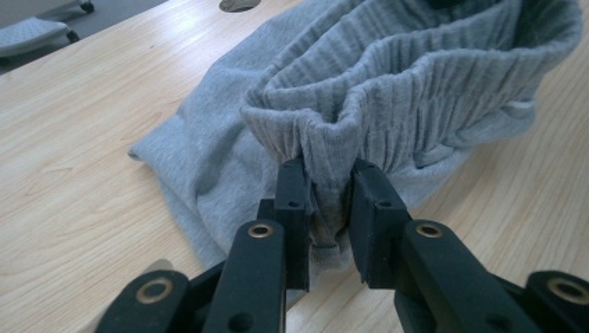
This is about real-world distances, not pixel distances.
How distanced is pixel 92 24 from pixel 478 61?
2.11 m

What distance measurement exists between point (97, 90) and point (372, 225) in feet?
0.95

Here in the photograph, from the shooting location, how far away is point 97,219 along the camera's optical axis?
0.611 ft

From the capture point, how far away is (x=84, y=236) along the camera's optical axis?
0.18 metres

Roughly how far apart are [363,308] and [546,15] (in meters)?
0.14

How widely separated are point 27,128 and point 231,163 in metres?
0.20

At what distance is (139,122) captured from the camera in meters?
0.24

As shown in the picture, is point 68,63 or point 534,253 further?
point 68,63

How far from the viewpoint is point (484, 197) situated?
17.3cm

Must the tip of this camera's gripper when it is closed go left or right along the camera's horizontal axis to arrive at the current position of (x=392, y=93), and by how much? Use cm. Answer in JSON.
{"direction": "right", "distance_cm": 2.1}

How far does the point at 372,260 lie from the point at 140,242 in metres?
0.15

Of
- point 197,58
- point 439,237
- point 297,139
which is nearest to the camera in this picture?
point 439,237

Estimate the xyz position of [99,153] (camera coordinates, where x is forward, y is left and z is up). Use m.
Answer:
(0.221, 0.145, 0.010)

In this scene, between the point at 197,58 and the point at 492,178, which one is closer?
the point at 492,178

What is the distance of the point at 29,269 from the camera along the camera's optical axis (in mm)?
170

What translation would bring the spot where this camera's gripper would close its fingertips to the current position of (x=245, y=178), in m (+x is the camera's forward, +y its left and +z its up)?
(0.049, 0.037, 0.001)

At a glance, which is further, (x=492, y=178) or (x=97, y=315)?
(x=492, y=178)

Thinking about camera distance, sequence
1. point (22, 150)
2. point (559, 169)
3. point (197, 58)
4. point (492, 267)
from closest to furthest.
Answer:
point (492, 267) → point (559, 169) → point (22, 150) → point (197, 58)

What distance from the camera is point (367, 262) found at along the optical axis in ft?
0.26

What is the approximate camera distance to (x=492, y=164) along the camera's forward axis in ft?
0.61

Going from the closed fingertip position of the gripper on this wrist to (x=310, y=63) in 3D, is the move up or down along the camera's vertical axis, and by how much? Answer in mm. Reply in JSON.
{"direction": "up", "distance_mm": 44}

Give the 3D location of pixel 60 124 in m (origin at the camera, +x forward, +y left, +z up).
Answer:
(0.246, 0.194, 0.035)

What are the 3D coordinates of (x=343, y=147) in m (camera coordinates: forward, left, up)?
(0.090, -0.014, 0.006)

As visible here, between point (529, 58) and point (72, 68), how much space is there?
36.4cm

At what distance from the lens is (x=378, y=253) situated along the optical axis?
3.04 inches

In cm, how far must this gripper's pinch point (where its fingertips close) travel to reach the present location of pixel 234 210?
6.3

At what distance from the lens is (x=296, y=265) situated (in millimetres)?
77
